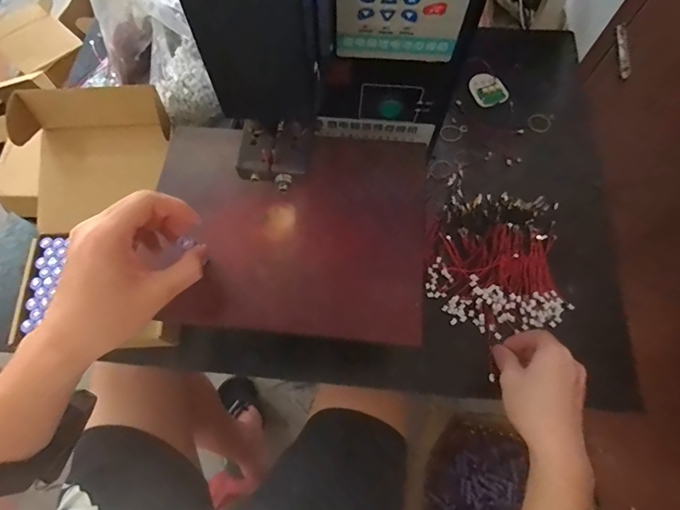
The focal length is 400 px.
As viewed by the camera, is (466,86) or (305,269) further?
(466,86)

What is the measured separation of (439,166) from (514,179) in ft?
0.334

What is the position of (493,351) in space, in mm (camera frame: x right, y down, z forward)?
(172, 108, 457)

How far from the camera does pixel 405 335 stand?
353 millimetres

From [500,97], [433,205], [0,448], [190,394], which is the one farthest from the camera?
[190,394]

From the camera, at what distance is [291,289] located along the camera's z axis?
1.243 ft

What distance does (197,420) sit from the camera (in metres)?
0.697

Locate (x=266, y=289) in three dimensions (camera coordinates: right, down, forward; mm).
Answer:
(-70, 33, 377)

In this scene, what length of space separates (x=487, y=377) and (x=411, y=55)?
0.348 meters

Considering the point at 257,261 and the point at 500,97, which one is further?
the point at 500,97

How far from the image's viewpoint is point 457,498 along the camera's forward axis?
956mm

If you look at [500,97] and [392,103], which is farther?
[500,97]

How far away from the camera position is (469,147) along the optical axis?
0.580 metres

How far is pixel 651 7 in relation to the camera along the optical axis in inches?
33.37

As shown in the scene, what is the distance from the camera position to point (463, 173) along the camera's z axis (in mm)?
561

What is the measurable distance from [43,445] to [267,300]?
0.200m

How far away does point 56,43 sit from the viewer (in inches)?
41.32

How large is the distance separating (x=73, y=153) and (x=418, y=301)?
17.13 inches

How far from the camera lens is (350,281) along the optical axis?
38.0cm

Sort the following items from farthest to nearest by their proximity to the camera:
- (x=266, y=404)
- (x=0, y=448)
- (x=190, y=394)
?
(x=266, y=404)
(x=190, y=394)
(x=0, y=448)

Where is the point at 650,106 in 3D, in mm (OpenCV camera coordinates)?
(563, -271, 751)

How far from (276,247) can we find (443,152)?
312 millimetres

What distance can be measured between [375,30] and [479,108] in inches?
11.79
